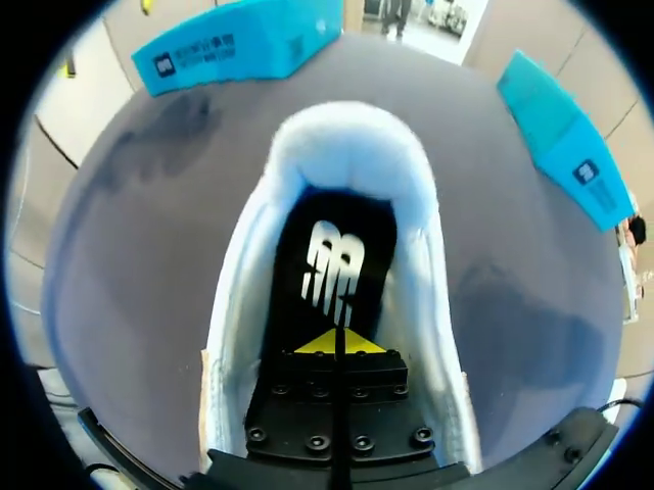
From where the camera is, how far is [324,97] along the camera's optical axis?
8.46 inches

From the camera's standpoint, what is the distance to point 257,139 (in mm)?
190

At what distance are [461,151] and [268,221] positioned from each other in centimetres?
23.8

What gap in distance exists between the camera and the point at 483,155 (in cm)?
20.8

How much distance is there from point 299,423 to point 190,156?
0.260 meters

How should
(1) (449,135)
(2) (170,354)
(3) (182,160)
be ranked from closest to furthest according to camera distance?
1. (2) (170,354)
2. (3) (182,160)
3. (1) (449,135)

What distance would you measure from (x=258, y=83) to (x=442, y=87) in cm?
29.6

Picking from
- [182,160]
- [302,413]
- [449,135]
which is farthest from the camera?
[449,135]

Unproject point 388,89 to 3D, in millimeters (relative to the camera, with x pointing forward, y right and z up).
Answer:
(231, 66, 225)

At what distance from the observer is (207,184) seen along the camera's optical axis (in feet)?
0.563

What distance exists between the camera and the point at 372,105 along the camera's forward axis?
0.215 meters

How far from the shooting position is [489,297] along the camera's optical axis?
0.516 ft

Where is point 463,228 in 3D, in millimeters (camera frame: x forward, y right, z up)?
(175, 112, 21)

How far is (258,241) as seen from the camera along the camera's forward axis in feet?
0.240

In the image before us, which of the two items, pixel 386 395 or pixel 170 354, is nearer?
pixel 386 395

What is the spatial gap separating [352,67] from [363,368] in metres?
0.376

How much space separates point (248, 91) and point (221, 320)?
12.02 inches

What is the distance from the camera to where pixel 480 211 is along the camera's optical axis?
7.17 inches

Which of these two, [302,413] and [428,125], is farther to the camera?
[428,125]

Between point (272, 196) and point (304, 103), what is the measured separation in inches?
8.26

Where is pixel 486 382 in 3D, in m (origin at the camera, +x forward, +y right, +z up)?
(0.134, 0.131, -0.118)

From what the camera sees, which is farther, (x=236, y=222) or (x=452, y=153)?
(x=452, y=153)

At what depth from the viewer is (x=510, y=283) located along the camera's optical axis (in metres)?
0.162
